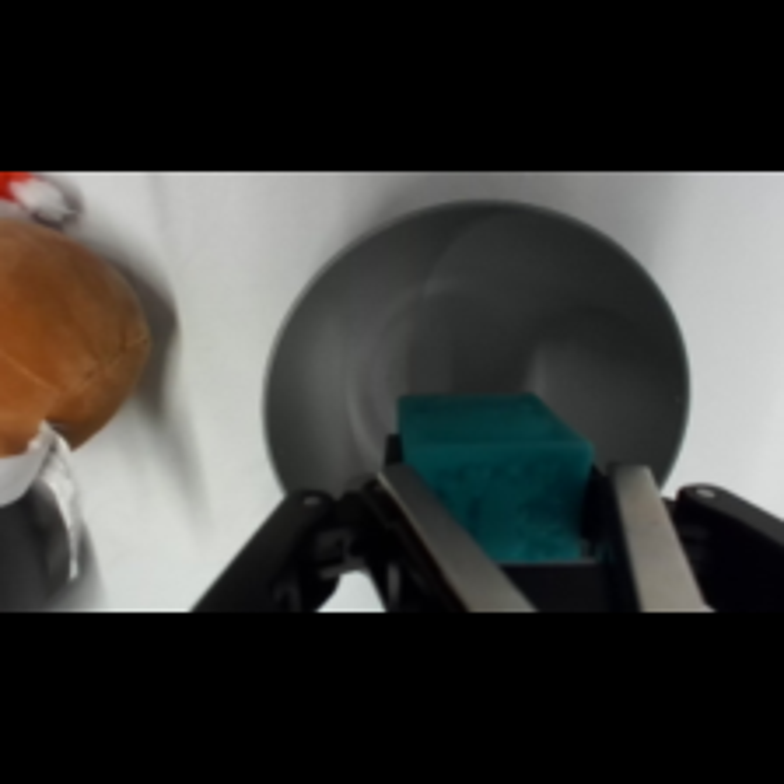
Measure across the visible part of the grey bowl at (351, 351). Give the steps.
Physical size ≈ 16.1 cm
Edge pixels: (272, 355), (681, 337)
Apparent size = √((681 - 272)² + (355 - 337)²) = 409 px
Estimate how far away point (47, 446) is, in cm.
16.7
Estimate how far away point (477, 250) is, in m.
0.193
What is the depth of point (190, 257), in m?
0.208
